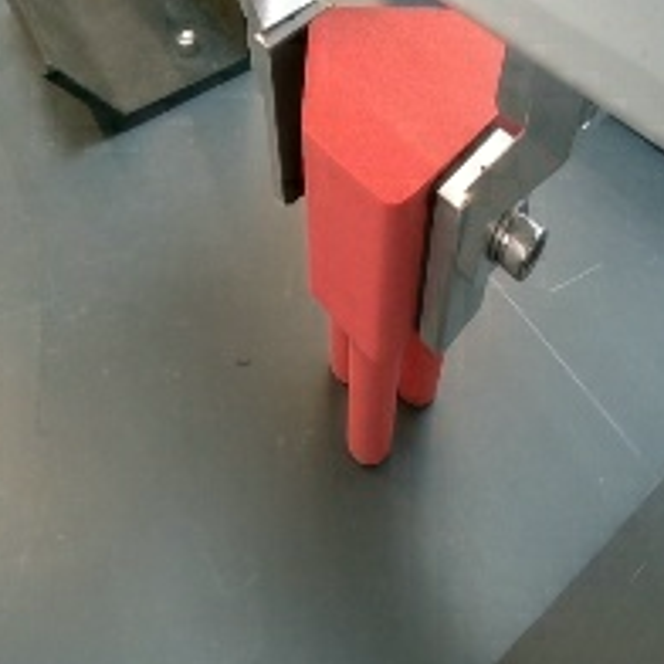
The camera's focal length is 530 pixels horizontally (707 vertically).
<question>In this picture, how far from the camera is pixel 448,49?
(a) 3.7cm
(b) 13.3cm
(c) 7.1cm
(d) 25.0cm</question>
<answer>(b)</answer>
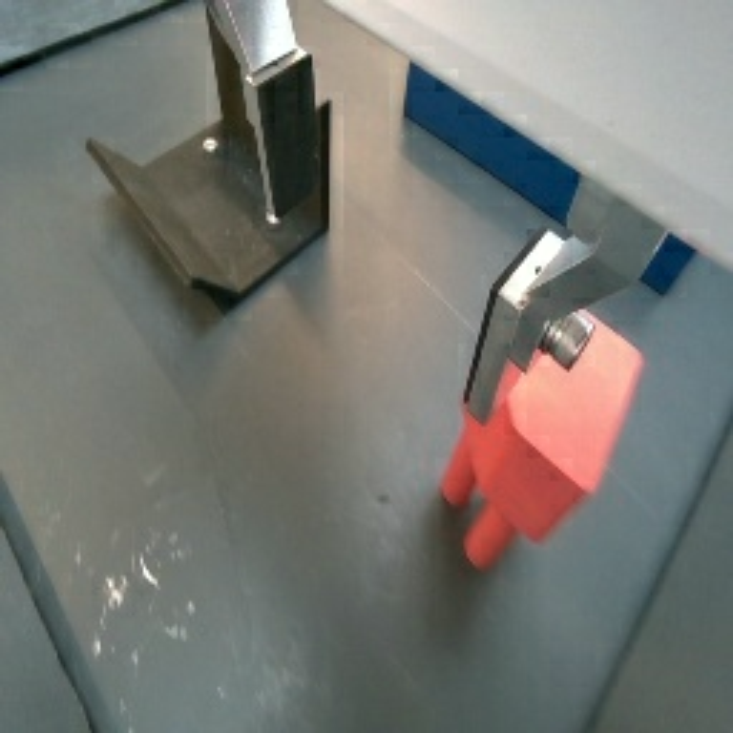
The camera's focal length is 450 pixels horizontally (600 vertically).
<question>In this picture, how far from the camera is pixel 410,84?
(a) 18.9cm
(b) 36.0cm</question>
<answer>(b)</answer>
